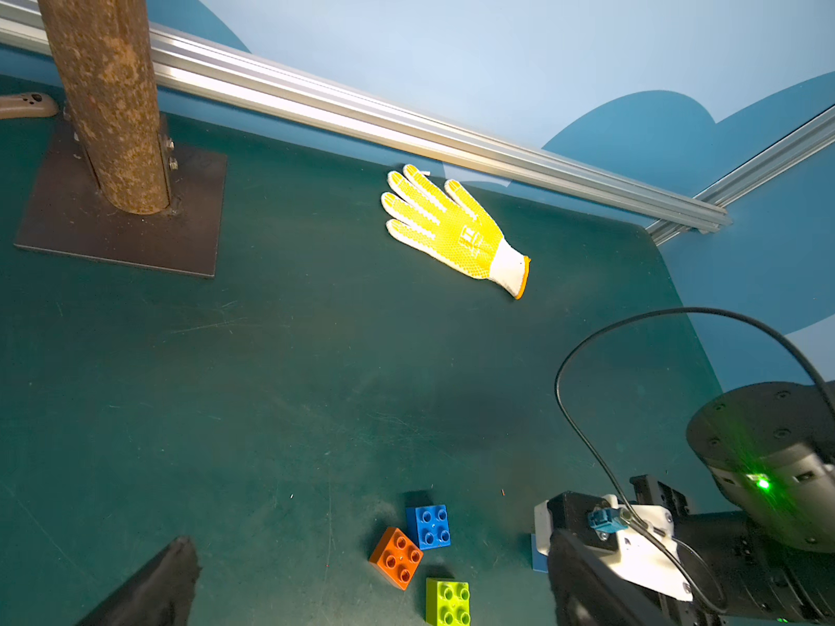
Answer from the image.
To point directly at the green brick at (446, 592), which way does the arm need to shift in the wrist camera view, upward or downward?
down

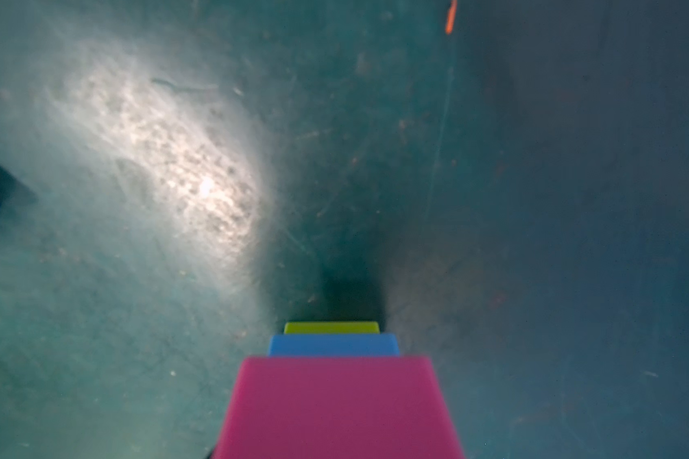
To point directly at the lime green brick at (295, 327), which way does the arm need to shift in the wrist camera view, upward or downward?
up

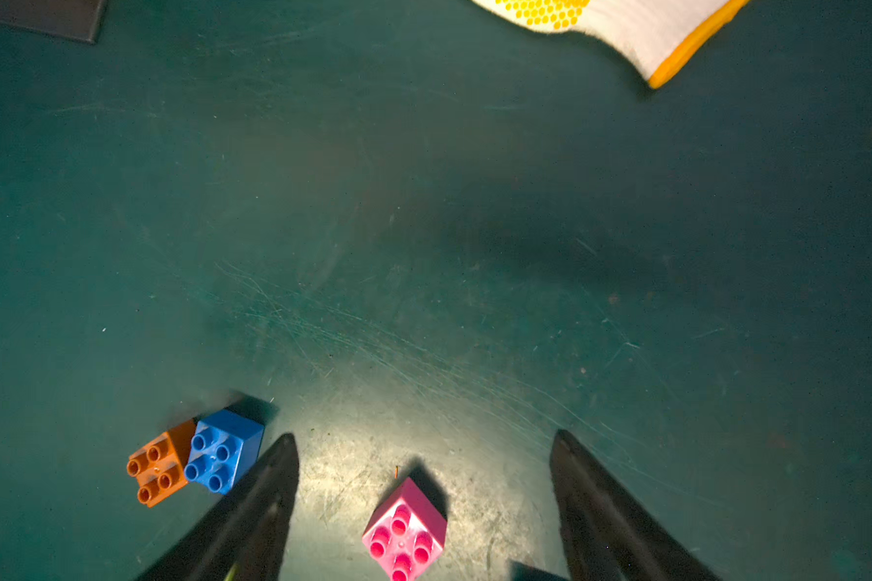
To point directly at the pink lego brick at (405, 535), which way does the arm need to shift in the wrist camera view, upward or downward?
down

